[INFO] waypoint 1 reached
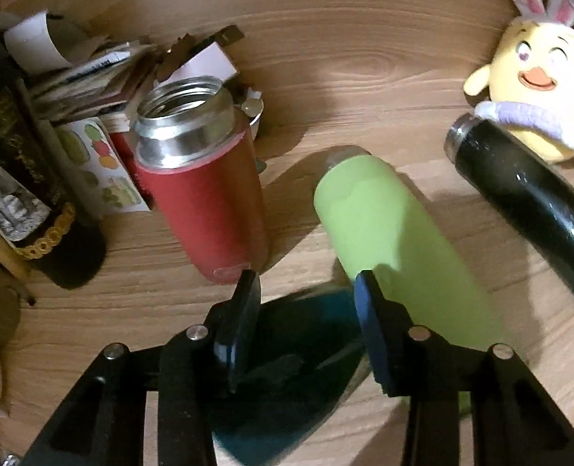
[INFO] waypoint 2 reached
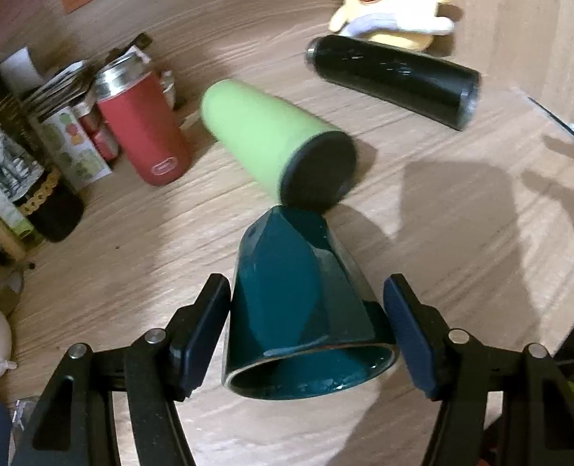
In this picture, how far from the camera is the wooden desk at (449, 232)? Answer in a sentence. Looking through the camera, the wooden desk at (449, 232) is about 17.8 centimetres away.
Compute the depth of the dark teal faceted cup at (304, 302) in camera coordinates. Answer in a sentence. The depth of the dark teal faceted cup at (304, 302) is 9.7 centimetres.
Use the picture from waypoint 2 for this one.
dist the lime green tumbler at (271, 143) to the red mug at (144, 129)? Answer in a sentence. The estimated distance from the red mug at (144, 129) to the lime green tumbler at (271, 143) is 12.5 centimetres.
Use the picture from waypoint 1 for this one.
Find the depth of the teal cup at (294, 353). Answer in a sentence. The teal cup at (294, 353) lies at roughly 10.0 centimetres from the camera.
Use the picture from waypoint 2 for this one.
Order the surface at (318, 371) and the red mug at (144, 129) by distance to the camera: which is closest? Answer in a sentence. Out of the surface at (318, 371) and the red mug at (144, 129), closest to the camera is the surface at (318, 371).
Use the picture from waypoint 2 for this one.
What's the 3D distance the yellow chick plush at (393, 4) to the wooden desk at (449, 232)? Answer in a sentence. The real-world distance between the yellow chick plush at (393, 4) and the wooden desk at (449, 232) is approximately 30.7 centimetres.
